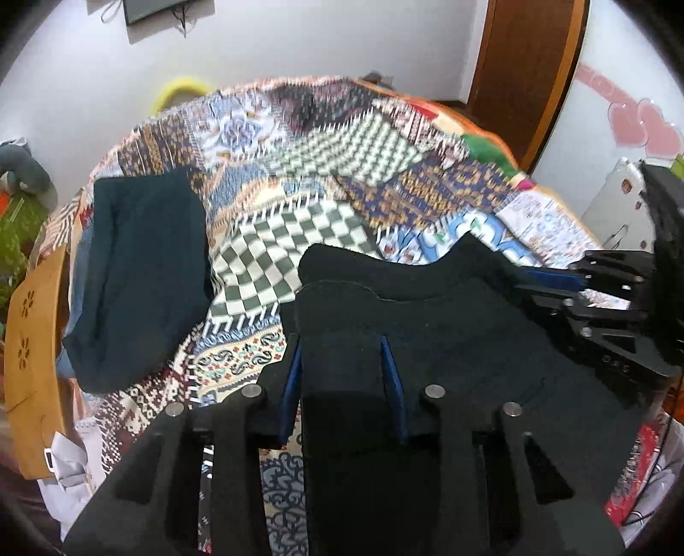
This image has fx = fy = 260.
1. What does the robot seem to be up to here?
It seems to be handling a dark piece of clothing, perhaps to fold it.
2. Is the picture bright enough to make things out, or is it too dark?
Bright enough, evenly lit
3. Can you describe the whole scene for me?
Black robotic grippers hold a dark garment above a surface covered with a patterned patchwork fabric. Another dark folded cloth lies to the left, near a wooden panel with cut-out shapes. In the background are pale walls, a brown door and pink heart decorations.
4. Work out how far pixel <266, 268> is from the camera's viewpoint. A rough figure will do. Say it as you would aloud.
twenty-three centimetres
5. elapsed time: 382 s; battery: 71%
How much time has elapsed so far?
382 s
6. quick q: the patchwork quilt at <299, 240> under 60 centimetres from the cam?
yep
7. Which is the far one, pixel <320, 217> or pixel <193, 81>?
pixel <193, 81>
